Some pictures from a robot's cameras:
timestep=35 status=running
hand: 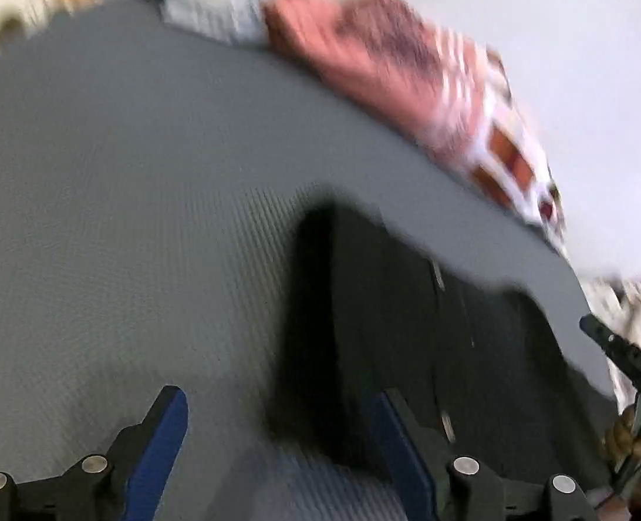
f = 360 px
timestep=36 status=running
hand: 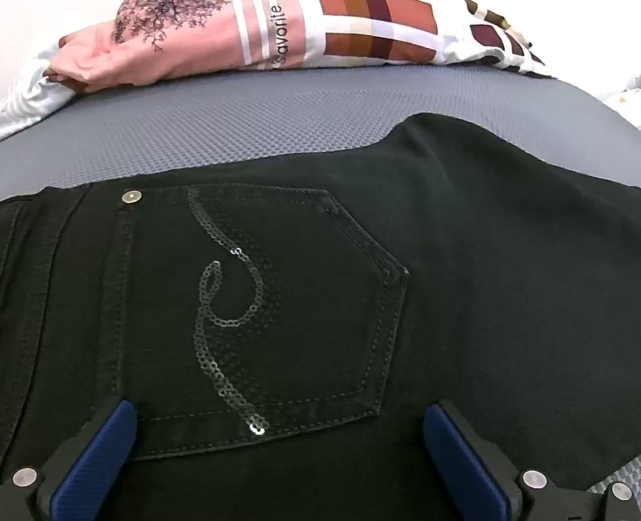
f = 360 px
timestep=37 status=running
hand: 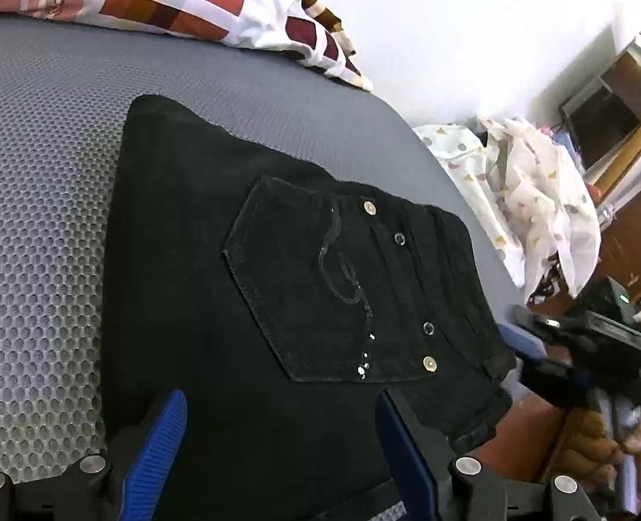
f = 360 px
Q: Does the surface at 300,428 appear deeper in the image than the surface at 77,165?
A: No.
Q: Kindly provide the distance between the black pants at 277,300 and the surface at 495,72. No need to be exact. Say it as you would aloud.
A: One thousand ninety-one millimetres.
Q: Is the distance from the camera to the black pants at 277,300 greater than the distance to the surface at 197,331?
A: Yes.
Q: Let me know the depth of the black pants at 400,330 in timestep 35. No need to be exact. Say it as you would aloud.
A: Two hundred ten millimetres.
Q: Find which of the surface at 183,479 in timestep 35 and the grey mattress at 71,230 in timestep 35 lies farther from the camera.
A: The grey mattress at 71,230 in timestep 35.
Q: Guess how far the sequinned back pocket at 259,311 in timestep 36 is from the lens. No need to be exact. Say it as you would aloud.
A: One hundred thirty-one millimetres.
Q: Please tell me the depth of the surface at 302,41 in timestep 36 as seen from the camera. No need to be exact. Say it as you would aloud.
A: Three hundred seventy-two millimetres.
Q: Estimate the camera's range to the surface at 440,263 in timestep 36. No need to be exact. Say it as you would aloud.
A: One hundred fifty-seven millimetres.
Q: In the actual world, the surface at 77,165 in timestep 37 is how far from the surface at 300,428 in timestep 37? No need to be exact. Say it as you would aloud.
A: One hundred ninety-seven millimetres.
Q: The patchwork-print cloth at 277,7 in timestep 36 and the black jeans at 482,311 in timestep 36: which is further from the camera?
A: The patchwork-print cloth.
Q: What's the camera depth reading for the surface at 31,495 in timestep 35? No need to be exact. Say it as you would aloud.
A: Forty-nine millimetres.
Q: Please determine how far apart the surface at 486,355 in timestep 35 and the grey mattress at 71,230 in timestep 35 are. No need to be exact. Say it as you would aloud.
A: Three hundred four millimetres.
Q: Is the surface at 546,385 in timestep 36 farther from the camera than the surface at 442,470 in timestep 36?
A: Yes.
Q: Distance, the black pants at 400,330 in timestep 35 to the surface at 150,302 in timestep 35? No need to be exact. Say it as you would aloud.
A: One hundred forty-two millimetres.
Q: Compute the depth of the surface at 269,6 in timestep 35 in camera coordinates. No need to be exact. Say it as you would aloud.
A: Three hundred ninety-two millimetres.
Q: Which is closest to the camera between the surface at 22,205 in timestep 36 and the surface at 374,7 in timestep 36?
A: The surface at 22,205 in timestep 36.
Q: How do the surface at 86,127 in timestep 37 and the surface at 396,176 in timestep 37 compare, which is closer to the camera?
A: The surface at 86,127 in timestep 37.
